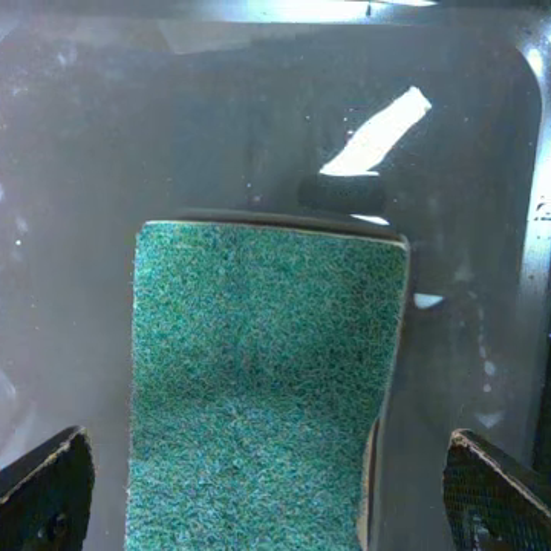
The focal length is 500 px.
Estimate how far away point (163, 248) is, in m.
0.10
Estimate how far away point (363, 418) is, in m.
0.10
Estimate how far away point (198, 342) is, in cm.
10.3
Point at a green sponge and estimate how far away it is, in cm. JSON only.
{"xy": [264, 352], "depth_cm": 10.2}
